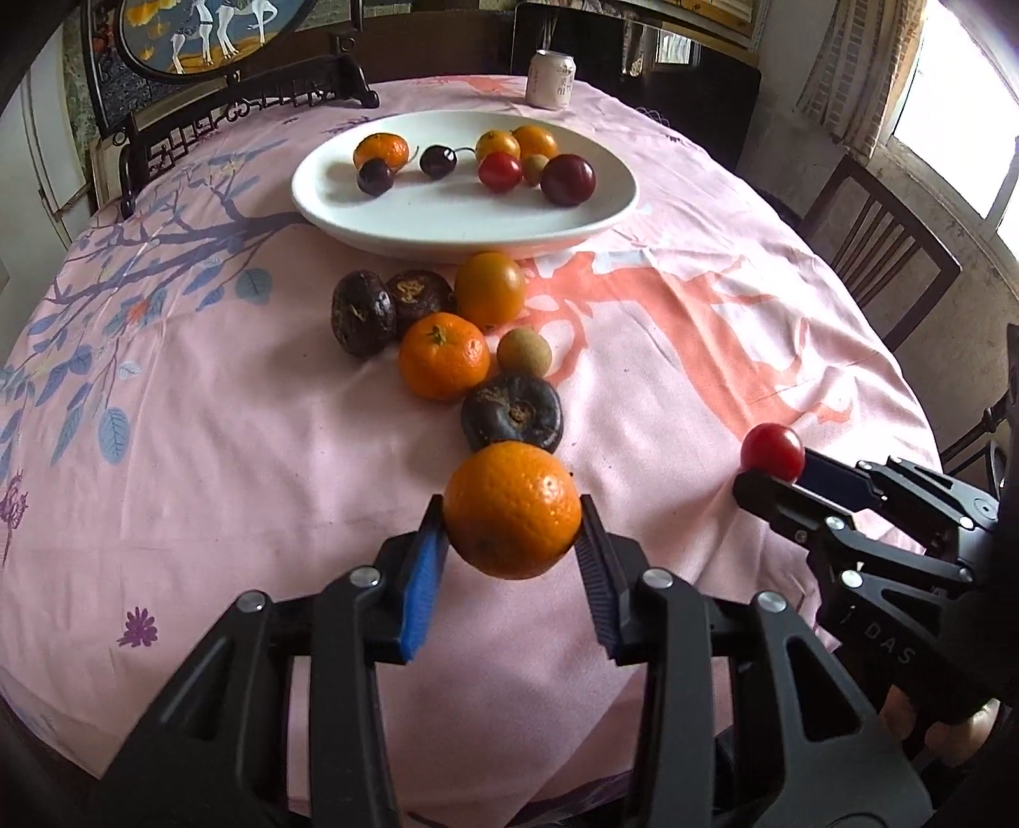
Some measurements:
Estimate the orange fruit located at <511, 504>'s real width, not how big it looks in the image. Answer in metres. 0.037 m
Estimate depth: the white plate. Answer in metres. 0.236 m
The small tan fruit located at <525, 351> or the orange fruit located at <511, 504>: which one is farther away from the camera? the small tan fruit
